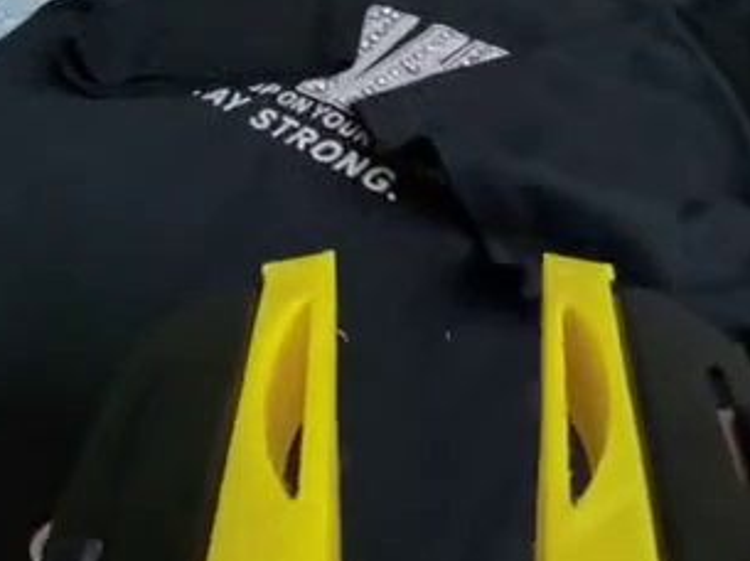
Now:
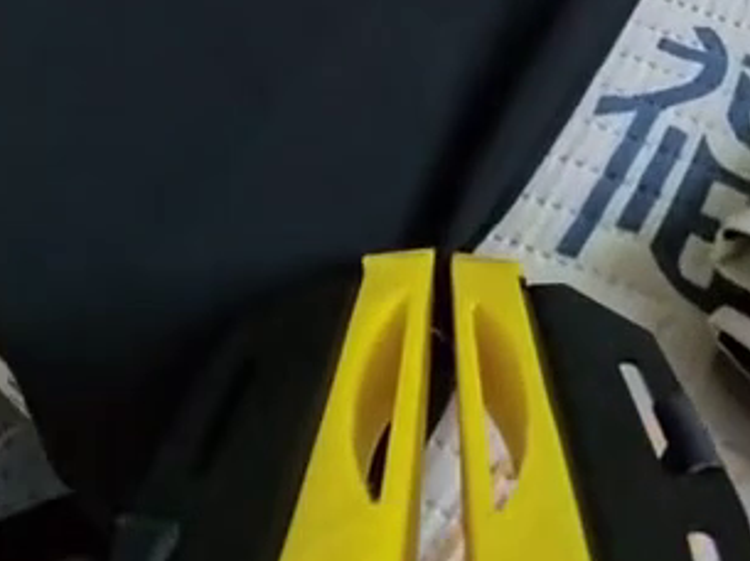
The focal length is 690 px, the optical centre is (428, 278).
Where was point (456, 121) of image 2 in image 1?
out of view
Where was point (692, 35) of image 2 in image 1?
out of view
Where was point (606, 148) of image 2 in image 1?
out of view
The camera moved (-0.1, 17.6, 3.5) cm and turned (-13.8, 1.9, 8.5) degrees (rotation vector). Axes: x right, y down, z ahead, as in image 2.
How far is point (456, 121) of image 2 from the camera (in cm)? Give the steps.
Match in image 1: out of view, so can't triangulate
Depth ~ 17.1 cm
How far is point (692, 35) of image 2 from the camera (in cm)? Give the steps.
Match in image 1: out of view, so can't triangulate
Depth ~ 18.2 cm
